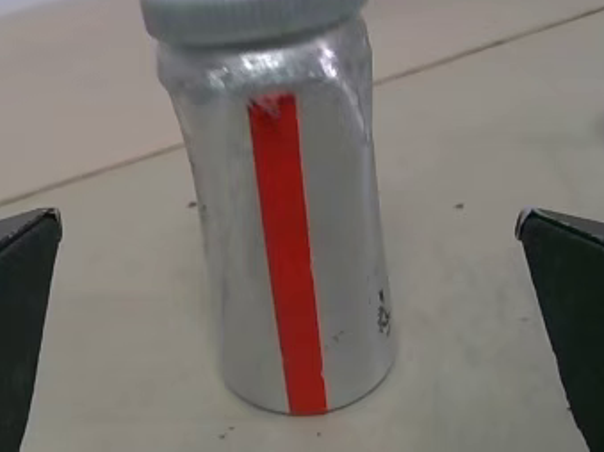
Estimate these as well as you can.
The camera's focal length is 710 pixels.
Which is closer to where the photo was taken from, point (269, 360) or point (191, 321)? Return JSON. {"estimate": "point (269, 360)"}
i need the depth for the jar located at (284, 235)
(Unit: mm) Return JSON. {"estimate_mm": 166}
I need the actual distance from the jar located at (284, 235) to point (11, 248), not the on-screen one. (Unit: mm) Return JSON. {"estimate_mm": 91}
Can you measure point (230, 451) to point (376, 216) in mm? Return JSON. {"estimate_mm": 70}
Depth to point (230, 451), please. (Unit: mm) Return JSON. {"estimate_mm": 179}
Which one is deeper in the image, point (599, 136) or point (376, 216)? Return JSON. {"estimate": "point (599, 136)"}
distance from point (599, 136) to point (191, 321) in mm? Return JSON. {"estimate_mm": 179}
